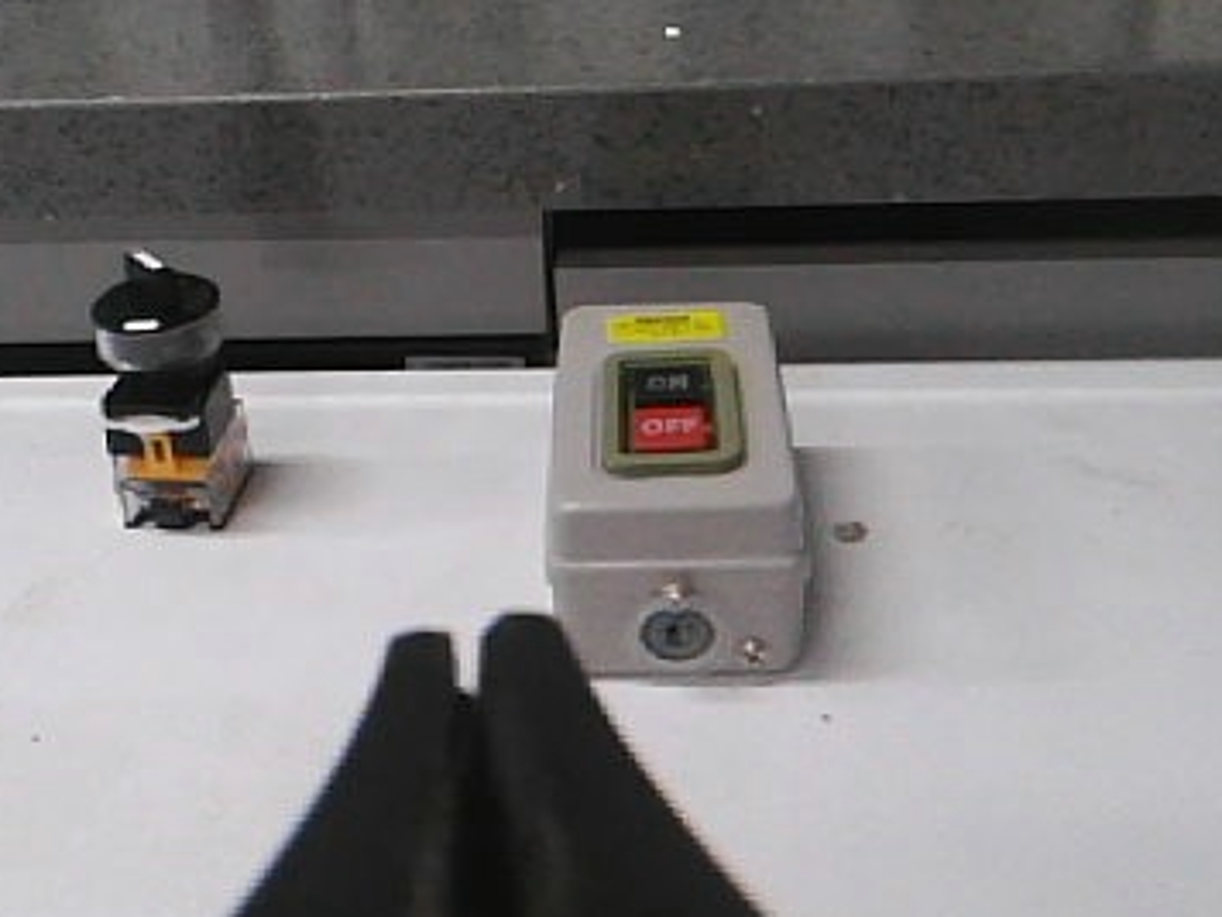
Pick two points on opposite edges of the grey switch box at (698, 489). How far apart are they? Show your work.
Physical size: about 5.5 cm
Endpoints: (550, 489), (798, 489)
Size in the image = 798 - 550 = 248 px
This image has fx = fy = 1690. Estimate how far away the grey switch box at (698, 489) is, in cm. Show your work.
Depth = focal length * physical size / size in the image = 1690 * 5.5 / 248 = 37.5 cm
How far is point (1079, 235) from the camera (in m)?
0.51
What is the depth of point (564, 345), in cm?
44.7
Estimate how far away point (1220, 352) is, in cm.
51.6
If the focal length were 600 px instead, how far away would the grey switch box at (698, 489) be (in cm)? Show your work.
Depth = focal length * physical size / size in the image = 600 * 5.5 / 248 = 13.3 cm
